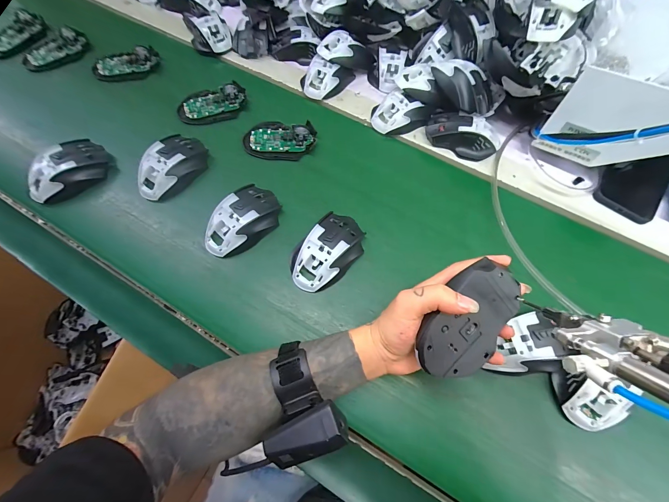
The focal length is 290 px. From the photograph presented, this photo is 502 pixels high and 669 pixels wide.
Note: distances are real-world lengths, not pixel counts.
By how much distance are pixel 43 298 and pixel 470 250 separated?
105.8cm

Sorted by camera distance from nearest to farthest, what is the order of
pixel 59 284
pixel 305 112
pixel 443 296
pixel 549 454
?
pixel 443 296, pixel 549 454, pixel 59 284, pixel 305 112

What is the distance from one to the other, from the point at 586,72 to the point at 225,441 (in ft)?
1.838

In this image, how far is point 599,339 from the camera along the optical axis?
18.6 centimetres

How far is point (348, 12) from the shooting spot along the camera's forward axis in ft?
1.658

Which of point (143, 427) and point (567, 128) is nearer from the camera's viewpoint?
point (143, 427)

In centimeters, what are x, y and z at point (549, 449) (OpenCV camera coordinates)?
(24.0, 22.1, 32.4)

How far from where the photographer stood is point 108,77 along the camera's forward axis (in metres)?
0.531

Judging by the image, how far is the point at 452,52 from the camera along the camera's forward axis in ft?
1.553

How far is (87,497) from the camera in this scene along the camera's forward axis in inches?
7.53

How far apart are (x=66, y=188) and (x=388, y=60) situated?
1.795 ft

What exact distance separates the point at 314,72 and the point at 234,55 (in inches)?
6.85

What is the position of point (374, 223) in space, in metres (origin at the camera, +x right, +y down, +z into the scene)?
(0.059, -0.041, 0.428)

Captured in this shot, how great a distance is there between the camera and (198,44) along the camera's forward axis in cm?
54.8

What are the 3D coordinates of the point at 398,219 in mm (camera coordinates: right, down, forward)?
(96, -46, 432)

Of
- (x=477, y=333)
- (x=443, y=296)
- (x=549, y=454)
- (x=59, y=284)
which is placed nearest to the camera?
(x=443, y=296)

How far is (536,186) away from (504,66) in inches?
7.01

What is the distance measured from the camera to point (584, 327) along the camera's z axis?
0.192m

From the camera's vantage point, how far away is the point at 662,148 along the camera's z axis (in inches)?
14.42

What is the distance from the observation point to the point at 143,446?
0.231 meters

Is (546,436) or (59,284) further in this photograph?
(59,284)

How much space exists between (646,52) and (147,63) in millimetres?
829
